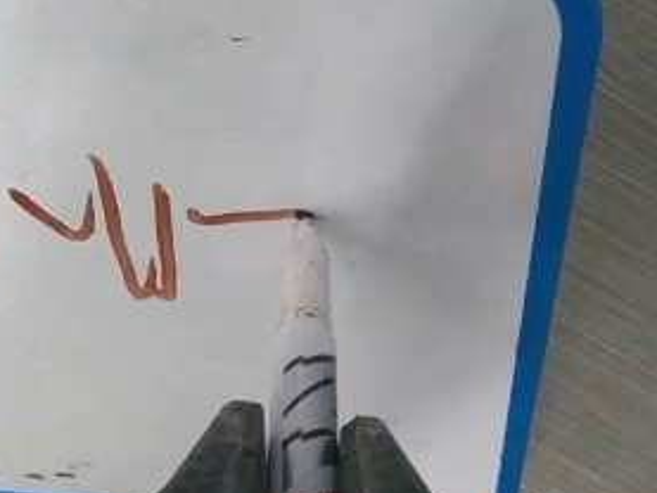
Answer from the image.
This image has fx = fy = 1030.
Operator: What's the range from the camera to point (442, 5) in cm?
Robot: 14.6
Operator: Need depth of point (134, 408) from the camera. Answer in cm.
Robot: 25.3
Operator: Can you tell how far point (411, 13) is from the camera in cm?
Robot: 14.8
Operator: Quick check: how far is point (411, 13) from point (368, 458) in cm?
Robot: 6.5
Operator: dist point (134, 408) to point (442, 5) in cm?
Robot: 14.5
Operator: Hey, which is nearer the camera, point (629, 202) or point (34, 309)?
Robot: point (34, 309)
Operator: From this vantage point, how far off is point (226, 420) in cm?
Robot: 13.7
